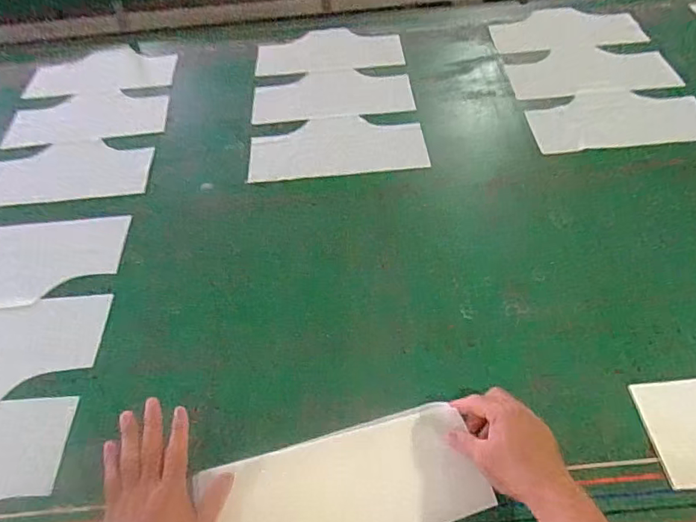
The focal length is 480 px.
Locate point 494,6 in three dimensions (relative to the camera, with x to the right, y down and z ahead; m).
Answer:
(0.388, -0.677, 1.277)

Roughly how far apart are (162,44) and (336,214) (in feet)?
2.61

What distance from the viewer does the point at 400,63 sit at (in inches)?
43.07

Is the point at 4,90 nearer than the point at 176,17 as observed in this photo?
Yes

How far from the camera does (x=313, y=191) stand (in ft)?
2.81

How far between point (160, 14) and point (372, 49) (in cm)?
61.8

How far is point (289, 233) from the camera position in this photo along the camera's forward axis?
806 mm

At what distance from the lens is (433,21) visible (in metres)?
1.22

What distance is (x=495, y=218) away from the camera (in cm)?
78.6

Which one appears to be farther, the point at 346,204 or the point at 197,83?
the point at 197,83

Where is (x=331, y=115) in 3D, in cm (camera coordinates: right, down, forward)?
(-3.4, -29.8, 98.4)

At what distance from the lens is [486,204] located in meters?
0.82

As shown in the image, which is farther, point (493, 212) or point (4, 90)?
point (4, 90)

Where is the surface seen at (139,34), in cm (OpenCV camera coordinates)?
(-56.8, -61.7, 130.9)

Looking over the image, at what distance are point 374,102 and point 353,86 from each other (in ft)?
0.27

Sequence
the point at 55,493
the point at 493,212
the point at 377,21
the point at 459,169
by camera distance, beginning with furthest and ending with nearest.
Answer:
the point at 377,21
the point at 459,169
the point at 493,212
the point at 55,493

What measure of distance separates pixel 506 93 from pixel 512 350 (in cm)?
58.3

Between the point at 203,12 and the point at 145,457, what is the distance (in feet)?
4.04

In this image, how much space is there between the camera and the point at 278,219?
82.2cm

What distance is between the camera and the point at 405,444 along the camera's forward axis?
571mm

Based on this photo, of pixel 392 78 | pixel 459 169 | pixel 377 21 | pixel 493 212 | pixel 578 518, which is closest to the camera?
pixel 578 518

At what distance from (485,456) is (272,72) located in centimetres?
92.1

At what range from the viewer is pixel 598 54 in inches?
41.60
